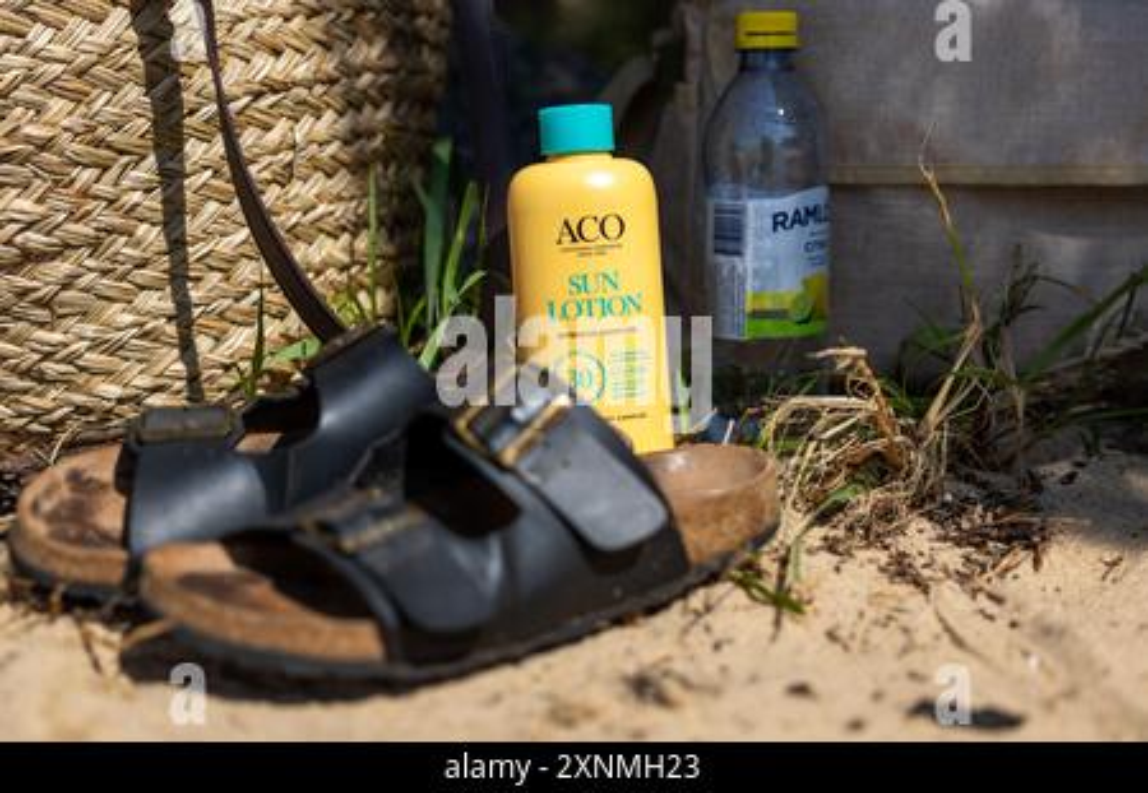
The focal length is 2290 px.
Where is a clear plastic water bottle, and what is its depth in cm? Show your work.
Location: (766, 220)
Edge pixels: (756, 399), (771, 11)
Size in pixels = √((771 - 756)² + (399 - 11)²) = 388 px
True size ≈ 19.2 cm
Distance from the camera = focal length · true size / size in pixels = 2290 · 19.2 / 388 = 113.3 cm
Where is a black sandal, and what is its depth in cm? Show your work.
Location: (468, 552)
Edge pixels: (151, 608), (774, 480)
Size in pixels = √((774 - 151)² + (608 - 480)²) = 636 px
True size ≈ 24.1 cm
Distance from the camera = focal length · true size / size in pixels = 2290 · 24.1 / 636 = 86.8 cm
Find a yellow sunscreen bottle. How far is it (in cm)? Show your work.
Location: (593, 274)
Edge pixels: (559, 108), (639, 452)
Size in pixels = √((639 - 559)² + (452 - 108)²) = 353 px
True size ≈ 16.1 cm
Distance from the camera = focal length · true size / size in pixels = 2290 · 16.1 / 353 = 104.4 cm
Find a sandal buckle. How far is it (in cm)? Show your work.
Location: (184, 424)
Edge pixels: (131, 429), (235, 421)
Size in pixels = √((235 - 131)² + (429 - 421)²) = 104 px
True size ≈ 4.3 cm
Distance from the camera = focal length · true size / size in pixels = 2290 · 4.3 / 104 = 94.7 cm
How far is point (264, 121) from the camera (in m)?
1.08
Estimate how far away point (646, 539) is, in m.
0.89
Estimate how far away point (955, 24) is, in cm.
112.1
